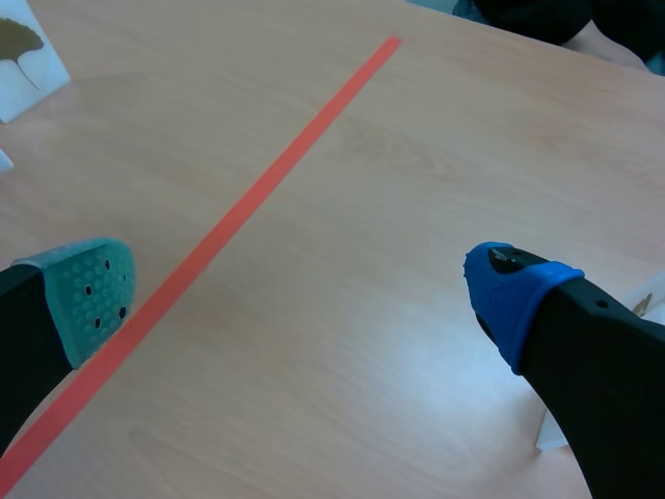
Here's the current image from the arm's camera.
Distance, the surface at (329, 448) to the surface at (613, 171)? (in cm) Digits only.

38.9

What depth does the camera see the surface at (227, 169) at? (in cm) Digits only.

40.7

What is the depth value of the surface at (234, 329)? (in cm) Digits only.

31.6

